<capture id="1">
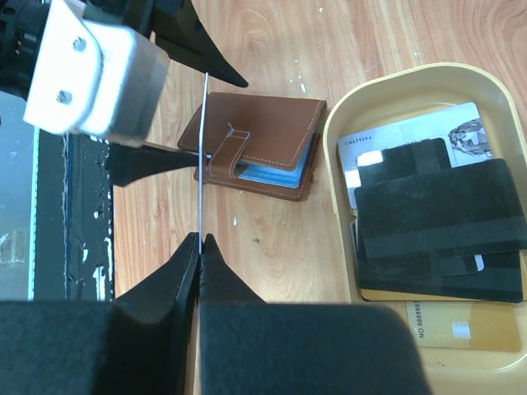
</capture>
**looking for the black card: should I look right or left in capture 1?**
Right

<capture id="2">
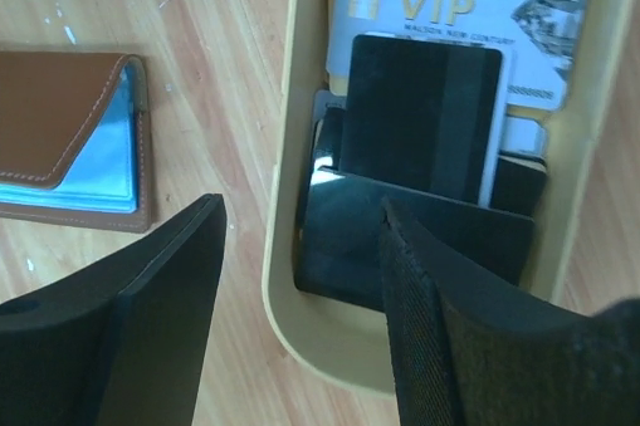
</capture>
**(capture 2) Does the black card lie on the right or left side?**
Right

